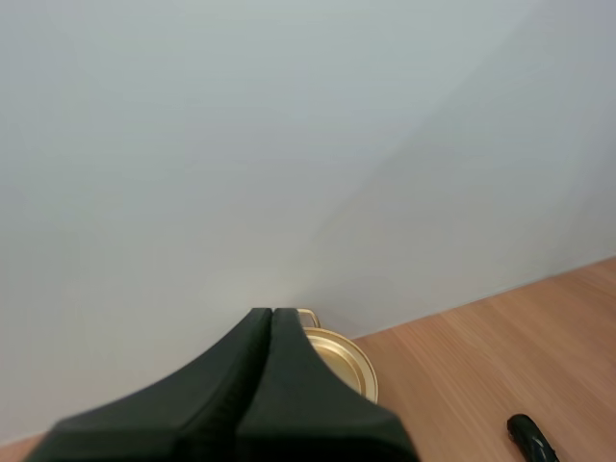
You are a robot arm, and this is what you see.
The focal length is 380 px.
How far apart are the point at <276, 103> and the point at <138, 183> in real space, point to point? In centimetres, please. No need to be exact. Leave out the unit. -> 15
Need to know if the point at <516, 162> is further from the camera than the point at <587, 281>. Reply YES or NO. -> NO
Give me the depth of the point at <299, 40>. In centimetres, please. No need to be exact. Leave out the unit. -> 33
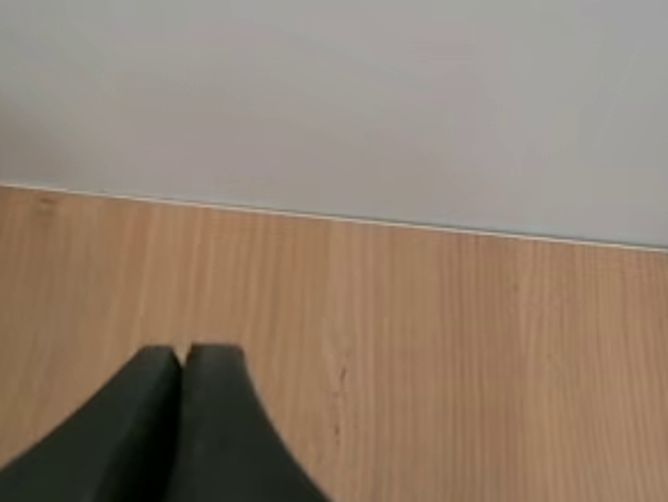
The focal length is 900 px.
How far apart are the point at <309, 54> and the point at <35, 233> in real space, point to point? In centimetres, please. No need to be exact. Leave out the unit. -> 16
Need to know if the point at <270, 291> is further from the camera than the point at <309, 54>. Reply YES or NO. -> YES
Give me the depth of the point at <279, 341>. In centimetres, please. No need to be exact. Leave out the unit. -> 38
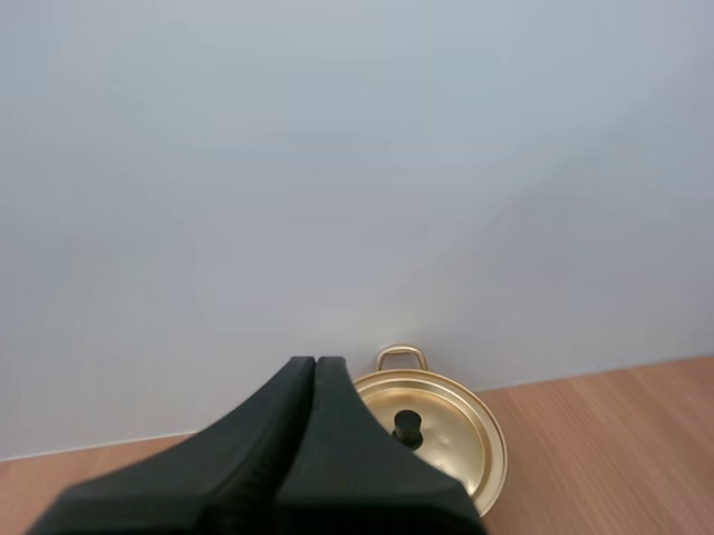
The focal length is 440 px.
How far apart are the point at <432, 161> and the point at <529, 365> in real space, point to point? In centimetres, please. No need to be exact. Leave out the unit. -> 30
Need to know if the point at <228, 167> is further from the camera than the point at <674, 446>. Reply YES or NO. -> NO
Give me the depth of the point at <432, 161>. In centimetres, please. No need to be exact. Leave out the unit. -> 36
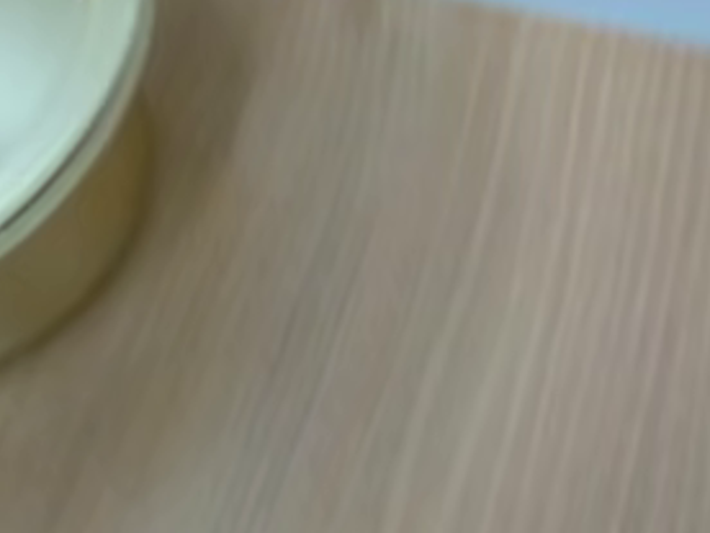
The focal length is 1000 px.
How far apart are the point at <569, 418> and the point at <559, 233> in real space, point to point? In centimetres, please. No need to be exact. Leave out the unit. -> 5
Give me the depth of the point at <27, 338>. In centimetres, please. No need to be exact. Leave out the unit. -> 27
